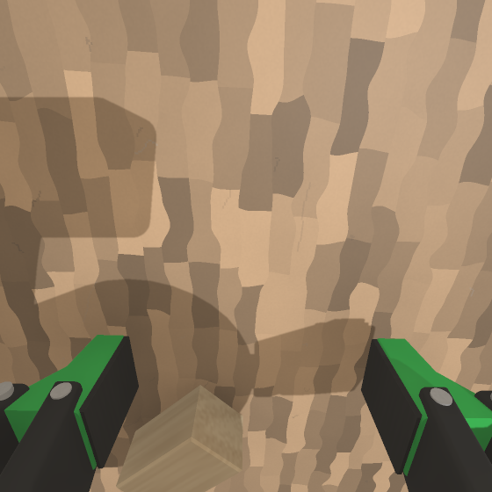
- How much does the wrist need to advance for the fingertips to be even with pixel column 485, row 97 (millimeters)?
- Pixel column 485, row 97: 15 millimeters.
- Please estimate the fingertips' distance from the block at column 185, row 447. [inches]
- I estimate 1.5 inches.
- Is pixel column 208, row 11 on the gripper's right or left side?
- Pixel column 208, row 11? left.
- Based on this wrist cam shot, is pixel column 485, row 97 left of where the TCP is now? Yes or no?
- No.
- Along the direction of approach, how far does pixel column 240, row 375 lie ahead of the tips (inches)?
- Something like 0.6 inches.
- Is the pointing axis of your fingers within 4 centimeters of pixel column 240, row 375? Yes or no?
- Yes.
